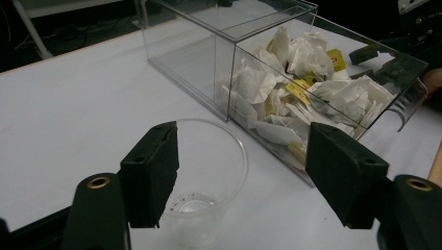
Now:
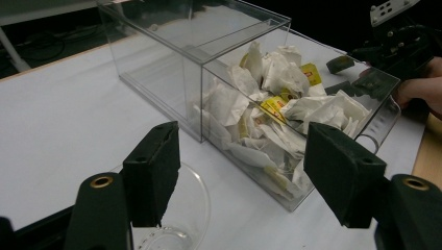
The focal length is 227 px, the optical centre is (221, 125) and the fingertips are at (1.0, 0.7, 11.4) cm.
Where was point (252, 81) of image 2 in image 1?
[278, 64]
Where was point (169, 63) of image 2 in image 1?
[198, 48]
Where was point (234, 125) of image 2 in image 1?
[261, 103]
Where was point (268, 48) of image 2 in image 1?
[293, 35]
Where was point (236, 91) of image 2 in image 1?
[263, 71]
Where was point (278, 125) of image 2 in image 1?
[303, 105]
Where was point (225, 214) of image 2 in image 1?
[250, 186]
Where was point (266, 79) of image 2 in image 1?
[292, 63]
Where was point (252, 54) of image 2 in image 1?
[278, 39]
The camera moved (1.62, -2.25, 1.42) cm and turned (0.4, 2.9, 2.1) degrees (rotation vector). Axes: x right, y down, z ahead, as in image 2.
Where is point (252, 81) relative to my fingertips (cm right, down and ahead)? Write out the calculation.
Match in image 1: (278, 64)
Lens distortion: small, but there's too little parallax to triangulate reliably
Depth by eye ≈ 26.1 cm
Right of the camera = (x - centre x) × depth / focal length = (252 - 221) × 26.1 / 227 = 3.6 cm
Down from the camera = (y - centre y) × depth / focal length = (81 - 125) × 26.1 / 227 = -5.1 cm
Offset = (right, down, depth) - fingertips = (3.6, -5.1, 26.1) - (1.0, 0.7, 11.4) = (2.6, -5.8, 14.7) cm
Would the fingertips close on that exact spot? no
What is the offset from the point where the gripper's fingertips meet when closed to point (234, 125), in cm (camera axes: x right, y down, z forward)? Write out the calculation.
Match in image 1: (261, 103)
Lens distortion: small
With the camera's turn undone = (261, 103) rotated by (-0.4, -2.9, -2.1) degrees = (248, 104)
Disparity in y = 104 - 125 = -21 px
Pixels from centre = 104 - 125 = -21 px
Depth = (focal length × move down - pixels from centre × move ahead) / disparity = (227 × (-2.25) - (-21) × 1.42) / (-21) = (-510.75 - (-29.82)) / (-21) = -480.93 / (-21) = 22.9 cm
Right of the camera = (x - centre x) × depth / focal length = (234 - 221) × 22.9 / 227 = 1.3 cm
Down from the camera = (y - centre y) × depth / focal length = (125 - 125) × 22.9 / 227 = 0.0 cm
Offset = (right, down, depth) - fingertips = (1.3, 0.0, 22.9) - (1.0, 0.7, 11.4) = (0.3, -0.7, 11.5) cm
Would the fingertips close on that exact spot? no
